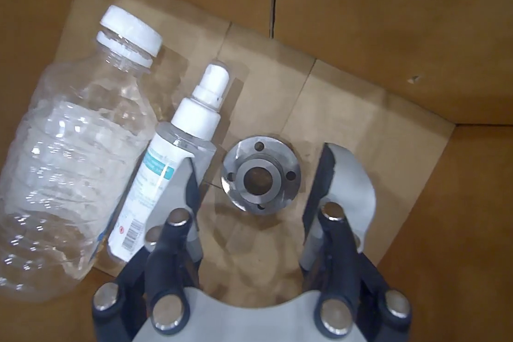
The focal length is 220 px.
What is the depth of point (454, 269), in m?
0.110
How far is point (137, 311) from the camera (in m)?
0.069
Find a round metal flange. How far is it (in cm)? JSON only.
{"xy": [262, 178], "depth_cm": 15.2}
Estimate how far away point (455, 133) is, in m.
0.142
